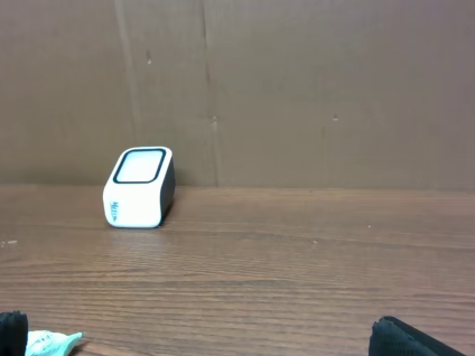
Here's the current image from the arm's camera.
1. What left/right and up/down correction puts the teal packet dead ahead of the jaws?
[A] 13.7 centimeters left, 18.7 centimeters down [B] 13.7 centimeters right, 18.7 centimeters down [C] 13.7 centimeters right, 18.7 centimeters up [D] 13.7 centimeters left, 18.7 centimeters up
[A]
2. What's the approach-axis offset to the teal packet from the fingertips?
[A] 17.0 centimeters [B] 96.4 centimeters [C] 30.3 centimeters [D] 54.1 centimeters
[A]
